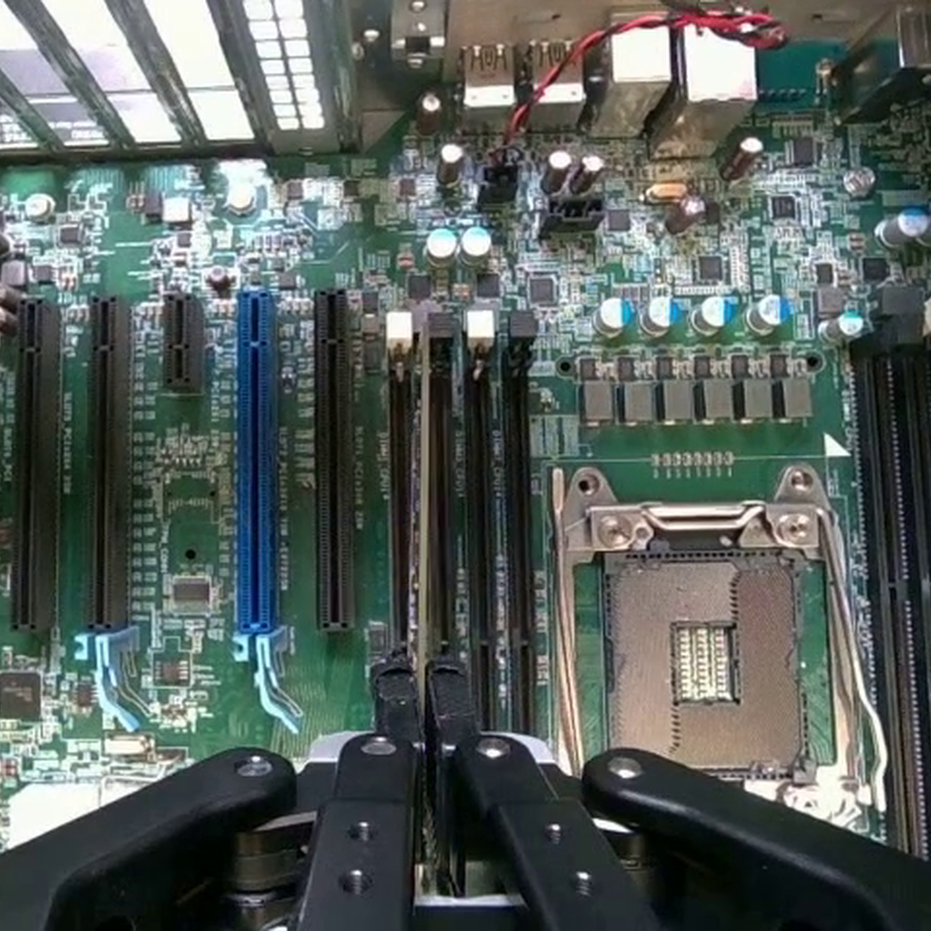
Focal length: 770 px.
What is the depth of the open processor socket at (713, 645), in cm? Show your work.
True span: about 7.6 cm
Opposite edges: (555, 649), (855, 643)
Span in the image = sqrt((855 - 555)^2 + (649 - 643)^2) = 300 px
Depth = focal length * true span / span in the image = 770 * 7.6 / 300 = 19.5 cm
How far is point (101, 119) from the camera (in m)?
0.199
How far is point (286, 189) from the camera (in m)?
0.215
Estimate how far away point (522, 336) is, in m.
0.189
